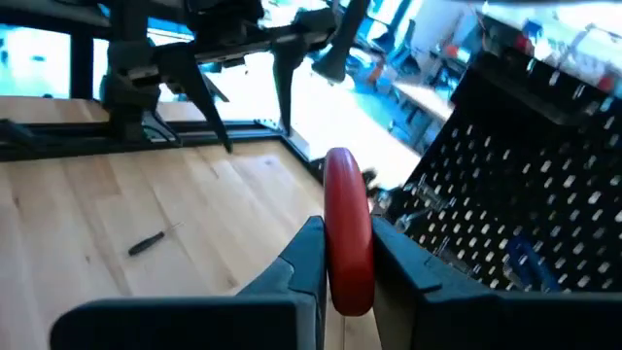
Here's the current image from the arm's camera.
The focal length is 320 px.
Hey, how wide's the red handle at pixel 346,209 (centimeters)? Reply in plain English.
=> To fit around the red handle at pixel 346,209, the fingers should spread 1.3 centimeters.
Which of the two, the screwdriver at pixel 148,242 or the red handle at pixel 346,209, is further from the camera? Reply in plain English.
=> Between the screwdriver at pixel 148,242 and the red handle at pixel 346,209, the object deeper in the scene is the screwdriver.
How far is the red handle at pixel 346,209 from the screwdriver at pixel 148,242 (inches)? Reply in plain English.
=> The estimated distance from the screwdriver at pixel 148,242 to the red handle at pixel 346,209 is 17.9 inches.
